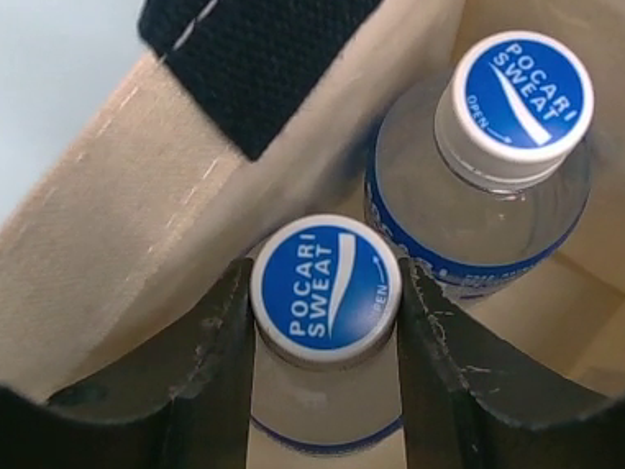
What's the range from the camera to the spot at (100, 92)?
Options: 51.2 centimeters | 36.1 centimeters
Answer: 36.1 centimeters
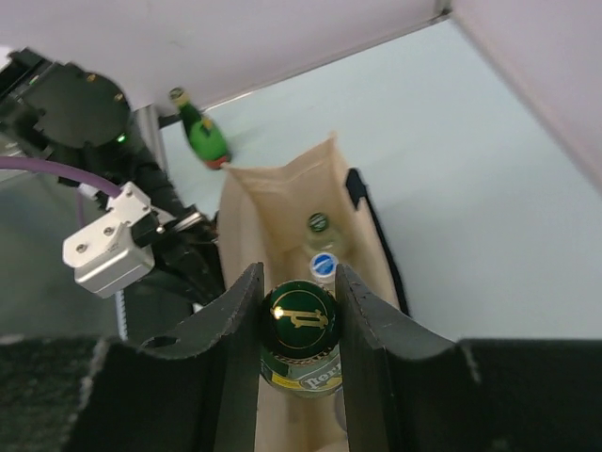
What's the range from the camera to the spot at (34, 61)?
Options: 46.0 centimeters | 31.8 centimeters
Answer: 31.8 centimeters
